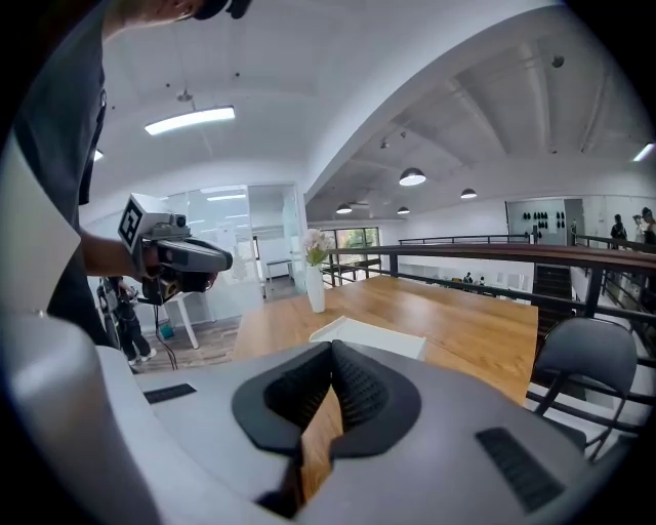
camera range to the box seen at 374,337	0.4m
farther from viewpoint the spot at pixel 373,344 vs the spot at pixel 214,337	The spot at pixel 214,337
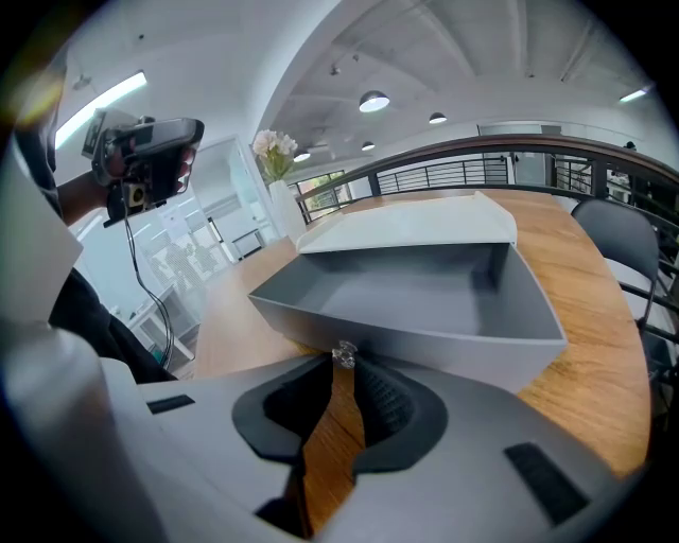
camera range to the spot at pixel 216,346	0.2m
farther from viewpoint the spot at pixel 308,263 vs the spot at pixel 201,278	The spot at pixel 201,278
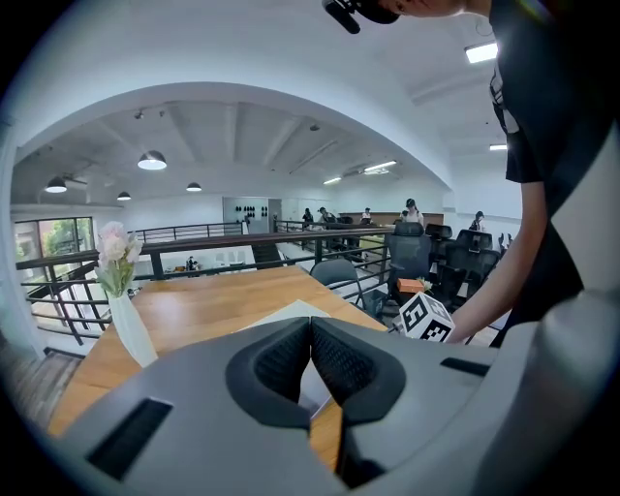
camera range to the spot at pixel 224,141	3.9m
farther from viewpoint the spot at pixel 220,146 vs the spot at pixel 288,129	The spot at pixel 220,146
